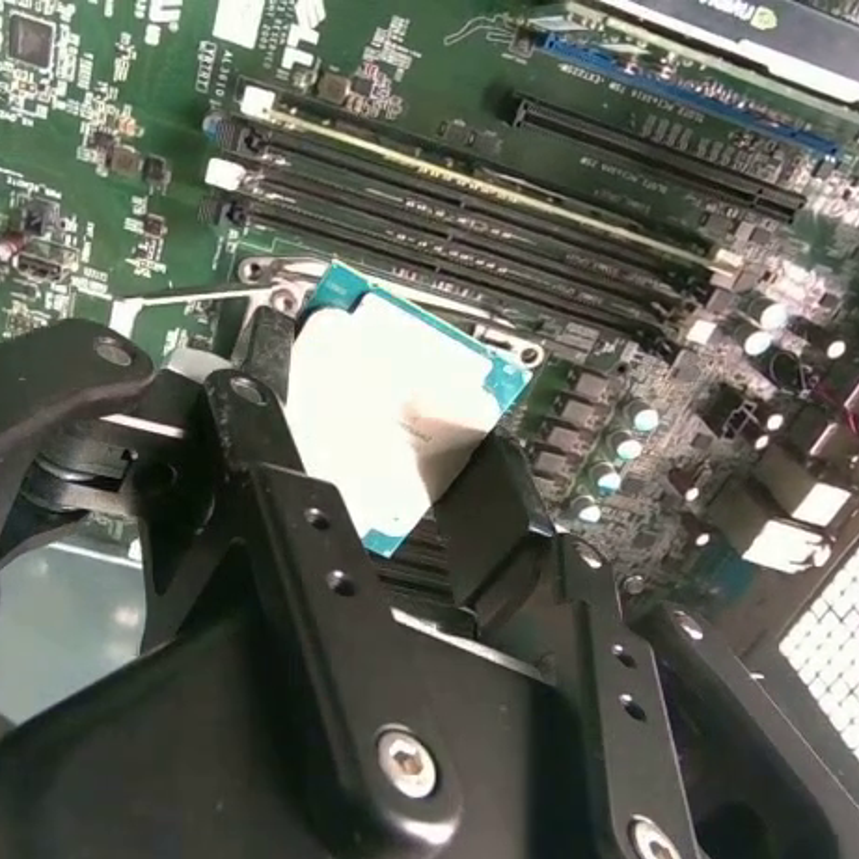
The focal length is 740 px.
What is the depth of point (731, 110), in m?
0.206
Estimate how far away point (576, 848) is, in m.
0.069
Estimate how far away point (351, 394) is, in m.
0.140
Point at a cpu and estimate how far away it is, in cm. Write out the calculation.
Location: (388, 412)
Edge pixels: (296, 336), (461, 468)
Apparent span = sqrt((461 - 296)^2 + (468 - 336)^2) = 211 px
True span: about 4.3 cm
Distance from the camera = focal length * true span / apparent span = 740 * 4.3 / 211 = 15.1 cm
